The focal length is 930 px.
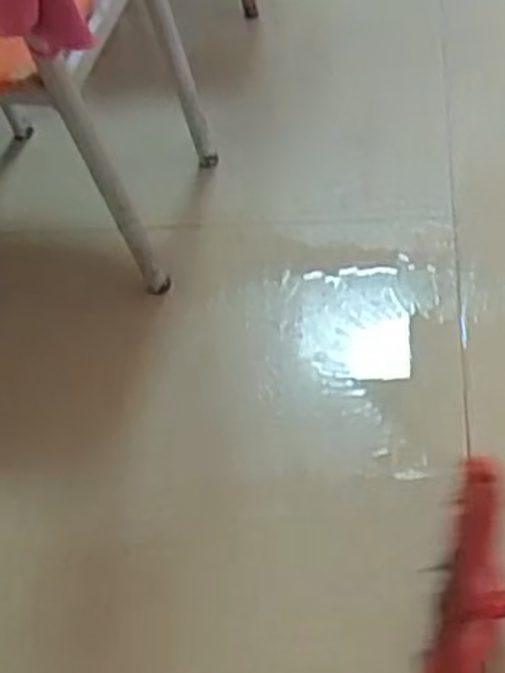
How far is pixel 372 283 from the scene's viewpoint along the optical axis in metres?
1.360

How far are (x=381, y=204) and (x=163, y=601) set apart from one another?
2.211ft

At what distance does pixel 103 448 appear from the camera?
1.319 m

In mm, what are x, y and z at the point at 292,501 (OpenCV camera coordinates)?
(51, 207, 1178)

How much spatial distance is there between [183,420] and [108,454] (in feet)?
0.434

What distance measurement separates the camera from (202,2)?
1693 millimetres

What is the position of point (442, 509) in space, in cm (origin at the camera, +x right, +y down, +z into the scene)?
(23.3, 21.1, 113.2)

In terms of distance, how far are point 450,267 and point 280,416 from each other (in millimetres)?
341

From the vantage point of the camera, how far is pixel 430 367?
4.183 ft

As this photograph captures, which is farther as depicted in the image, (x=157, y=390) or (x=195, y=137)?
(x=195, y=137)

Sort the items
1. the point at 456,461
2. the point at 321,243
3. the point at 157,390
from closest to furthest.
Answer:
the point at 456,461
the point at 157,390
the point at 321,243

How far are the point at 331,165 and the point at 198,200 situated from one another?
0.733ft

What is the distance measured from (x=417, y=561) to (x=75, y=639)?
40.8 cm

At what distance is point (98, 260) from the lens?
145.3 centimetres

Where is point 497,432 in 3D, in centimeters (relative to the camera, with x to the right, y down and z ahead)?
(33.0, 13.0, 123.5)

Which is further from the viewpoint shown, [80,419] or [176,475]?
[80,419]

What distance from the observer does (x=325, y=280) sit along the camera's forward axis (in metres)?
1.369

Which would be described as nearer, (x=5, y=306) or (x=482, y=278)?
(x=482, y=278)

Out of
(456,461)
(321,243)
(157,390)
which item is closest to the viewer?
(456,461)

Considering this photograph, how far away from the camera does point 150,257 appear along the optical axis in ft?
4.394

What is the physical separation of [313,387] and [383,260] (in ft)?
0.801

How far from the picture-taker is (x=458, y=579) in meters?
1.026

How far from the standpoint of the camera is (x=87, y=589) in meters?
1.136
